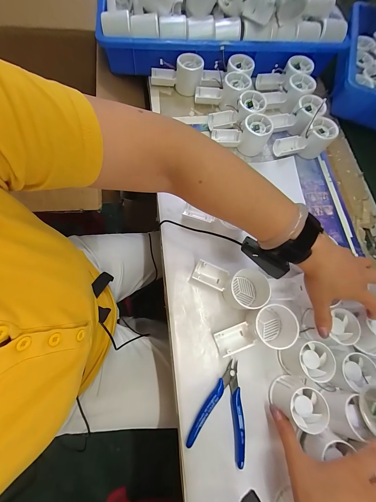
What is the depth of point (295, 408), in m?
0.28
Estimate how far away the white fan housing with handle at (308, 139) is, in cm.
44.7
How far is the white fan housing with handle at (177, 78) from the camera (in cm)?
48.6
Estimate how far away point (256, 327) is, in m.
0.31
